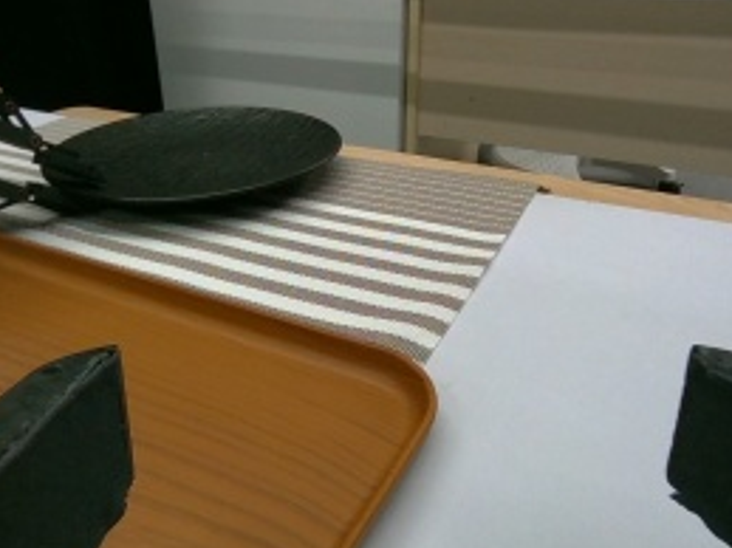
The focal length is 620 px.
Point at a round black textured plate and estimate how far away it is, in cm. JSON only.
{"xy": [210, 153], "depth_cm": 46.6}
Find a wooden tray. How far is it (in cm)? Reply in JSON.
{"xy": [281, 411], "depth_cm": 23.1}
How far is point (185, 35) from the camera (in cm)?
163.8
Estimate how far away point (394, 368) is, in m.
0.24
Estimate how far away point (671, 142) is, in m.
1.29
